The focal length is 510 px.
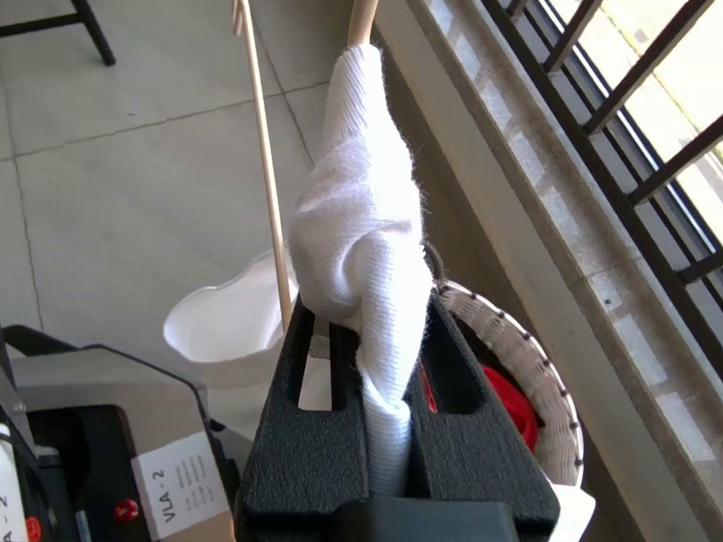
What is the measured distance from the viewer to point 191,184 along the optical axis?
1.070 meters

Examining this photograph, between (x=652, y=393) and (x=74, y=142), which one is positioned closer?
(x=652, y=393)

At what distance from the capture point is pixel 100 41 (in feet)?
3.641

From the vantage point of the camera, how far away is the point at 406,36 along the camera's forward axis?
3.564 ft

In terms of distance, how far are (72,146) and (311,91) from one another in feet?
1.809

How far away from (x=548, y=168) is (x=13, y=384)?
2.604 ft

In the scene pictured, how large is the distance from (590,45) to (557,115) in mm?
121

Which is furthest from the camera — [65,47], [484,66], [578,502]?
[65,47]

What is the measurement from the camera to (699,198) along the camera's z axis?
0.742m

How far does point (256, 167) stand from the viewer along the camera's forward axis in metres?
1.126

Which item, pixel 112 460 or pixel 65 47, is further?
pixel 65 47

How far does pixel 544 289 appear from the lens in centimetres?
88.1

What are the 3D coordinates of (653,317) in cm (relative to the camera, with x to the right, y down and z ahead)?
(41.5, 6.6, 76.2)

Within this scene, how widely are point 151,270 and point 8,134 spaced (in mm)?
474

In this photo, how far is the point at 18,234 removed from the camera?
3.198 feet

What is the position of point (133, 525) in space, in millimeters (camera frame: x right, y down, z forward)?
(-278, 311, 599)

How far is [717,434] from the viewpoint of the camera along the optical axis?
0.702 m
